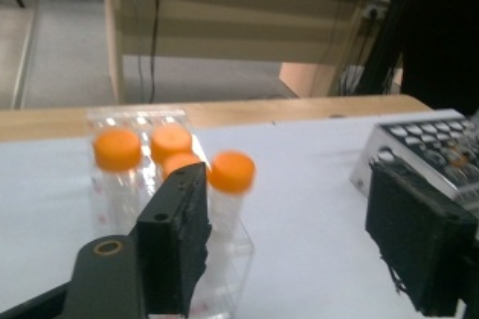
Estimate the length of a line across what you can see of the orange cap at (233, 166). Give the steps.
Real size: about 2.0 cm
Edge pixels: (227, 191), (237, 152)
Size in pixels = sqrt((237 - 227)^2 + (191 - 152)^2) = 40 px
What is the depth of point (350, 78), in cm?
184.5
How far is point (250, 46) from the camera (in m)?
1.567
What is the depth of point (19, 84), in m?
1.680
